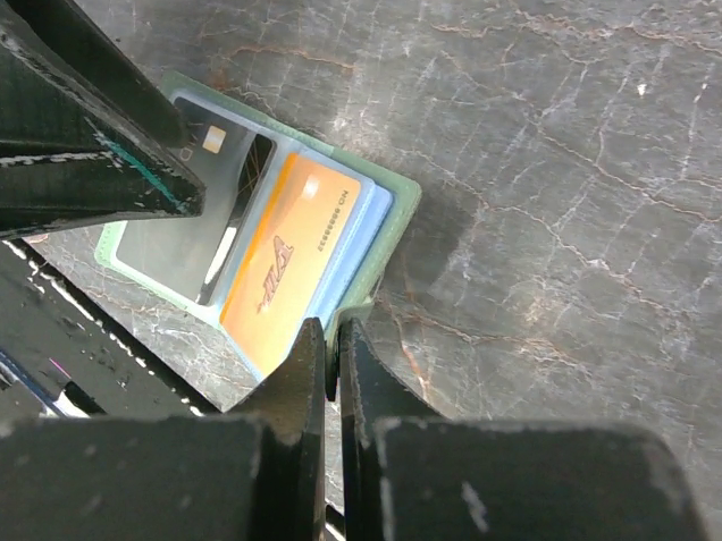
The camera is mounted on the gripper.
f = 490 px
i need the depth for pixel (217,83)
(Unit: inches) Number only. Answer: 9.1
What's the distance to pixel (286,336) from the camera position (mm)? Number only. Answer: 183
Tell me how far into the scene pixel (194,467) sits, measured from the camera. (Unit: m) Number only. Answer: 0.032
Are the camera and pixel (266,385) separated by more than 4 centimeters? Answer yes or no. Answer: Yes
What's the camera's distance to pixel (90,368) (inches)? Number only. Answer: 10.3
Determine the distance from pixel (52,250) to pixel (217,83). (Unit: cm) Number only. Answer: 13.3
